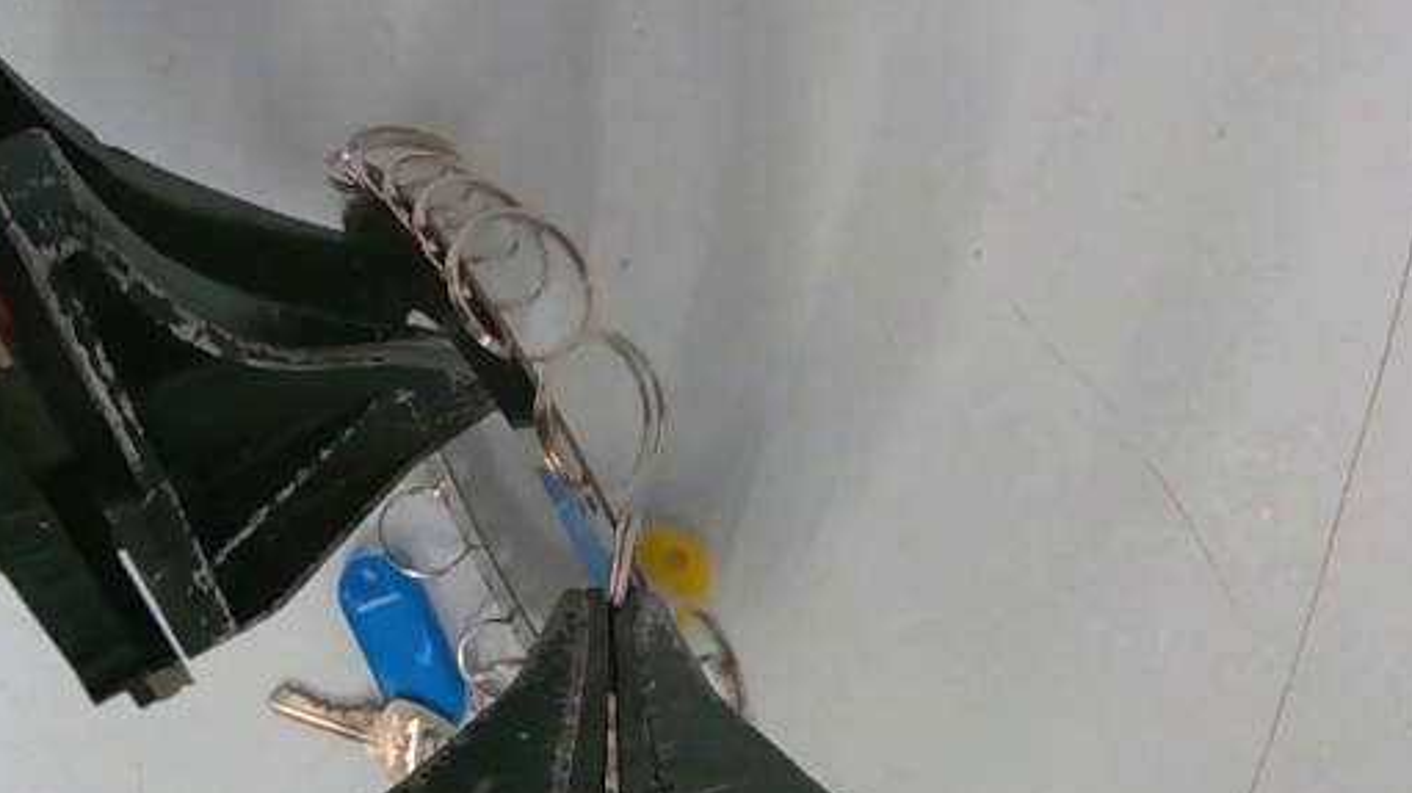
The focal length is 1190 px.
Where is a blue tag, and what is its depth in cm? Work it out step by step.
Position in the image: (388, 612)
Edge pixels: (362, 556), (434, 711)
Size in pixels = sqrt((434 - 362)**2 + (711 - 556)**2) = 171 px
Real size ~ 4.2 cm
Depth = focal length * real size / size in pixels = 1190 * 4.2 / 171 = 29.2 cm
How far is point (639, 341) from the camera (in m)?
0.271
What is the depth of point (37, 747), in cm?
33.2
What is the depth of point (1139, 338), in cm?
24.3
